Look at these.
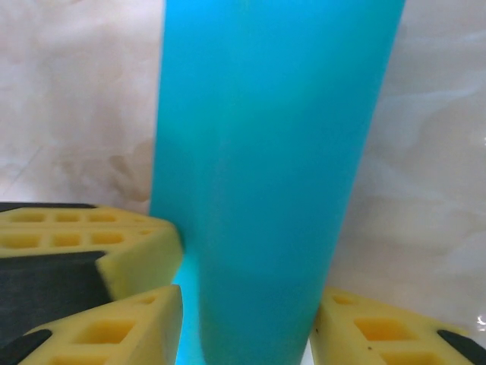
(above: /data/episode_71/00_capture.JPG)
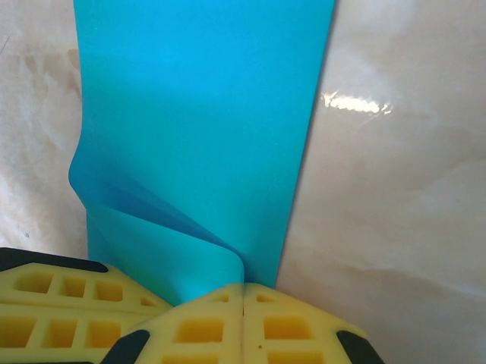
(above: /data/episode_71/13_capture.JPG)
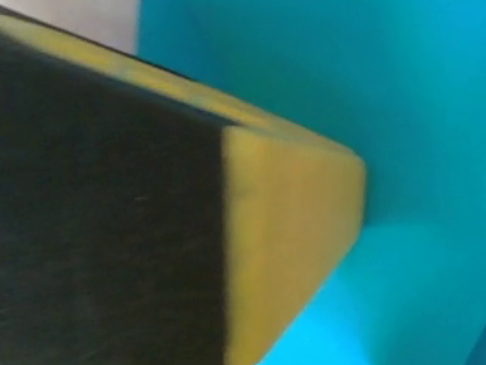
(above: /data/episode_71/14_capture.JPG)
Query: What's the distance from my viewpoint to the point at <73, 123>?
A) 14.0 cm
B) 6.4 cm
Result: B
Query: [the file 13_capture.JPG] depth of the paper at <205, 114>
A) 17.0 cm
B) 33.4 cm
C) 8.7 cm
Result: C
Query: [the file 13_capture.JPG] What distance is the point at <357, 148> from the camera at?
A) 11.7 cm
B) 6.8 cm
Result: B
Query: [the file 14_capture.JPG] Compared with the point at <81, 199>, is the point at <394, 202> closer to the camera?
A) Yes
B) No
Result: B
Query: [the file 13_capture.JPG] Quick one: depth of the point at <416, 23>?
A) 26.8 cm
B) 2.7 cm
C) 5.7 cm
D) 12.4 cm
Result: C
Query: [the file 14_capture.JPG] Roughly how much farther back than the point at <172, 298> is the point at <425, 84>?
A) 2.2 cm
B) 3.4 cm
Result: A
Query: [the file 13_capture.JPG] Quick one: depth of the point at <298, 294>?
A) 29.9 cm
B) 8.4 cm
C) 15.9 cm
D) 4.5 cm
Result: B
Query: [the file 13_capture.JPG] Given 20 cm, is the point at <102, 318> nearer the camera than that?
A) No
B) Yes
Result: B
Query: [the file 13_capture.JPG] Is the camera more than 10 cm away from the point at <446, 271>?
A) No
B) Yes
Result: A
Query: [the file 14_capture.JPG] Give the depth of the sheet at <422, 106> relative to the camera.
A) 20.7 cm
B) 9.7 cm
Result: B
